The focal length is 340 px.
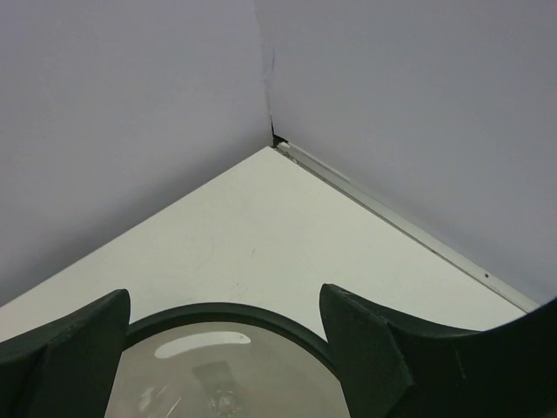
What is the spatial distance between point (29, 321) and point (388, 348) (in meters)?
0.583

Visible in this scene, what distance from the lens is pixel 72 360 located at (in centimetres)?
8.0

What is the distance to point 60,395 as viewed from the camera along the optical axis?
0.076 metres

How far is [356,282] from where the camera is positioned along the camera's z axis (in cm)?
44.0

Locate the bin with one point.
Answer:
(218,311)

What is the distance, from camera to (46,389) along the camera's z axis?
7.0cm

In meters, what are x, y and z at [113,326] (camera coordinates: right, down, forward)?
(-0.051, 0.037, 0.106)

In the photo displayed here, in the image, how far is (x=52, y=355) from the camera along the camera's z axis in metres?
0.072

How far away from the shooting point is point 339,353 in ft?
0.377

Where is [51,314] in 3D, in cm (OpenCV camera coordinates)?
(-32.8, 15.6, 49.3)

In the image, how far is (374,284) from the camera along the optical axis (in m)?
0.433

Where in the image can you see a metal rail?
(409, 226)

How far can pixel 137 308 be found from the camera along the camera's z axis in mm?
474
